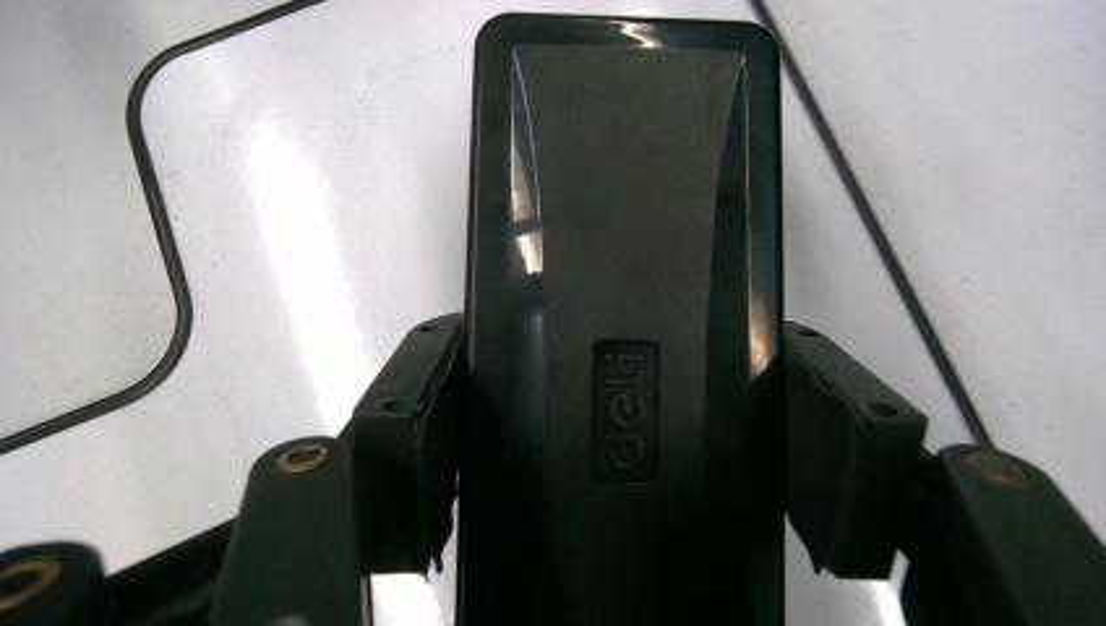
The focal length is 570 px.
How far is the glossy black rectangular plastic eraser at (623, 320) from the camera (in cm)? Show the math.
Physical size ≈ 4.3 cm
Endpoints: (468, 320), (778, 320)
Size in the image = 778 − 468 = 310 px
Depth = focal length × physical size ÷ size in the image = 570 × 4.3 ÷ 310 = 7.9 cm
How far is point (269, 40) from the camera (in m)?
0.15
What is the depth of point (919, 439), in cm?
6.1
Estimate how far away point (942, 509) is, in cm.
5.8
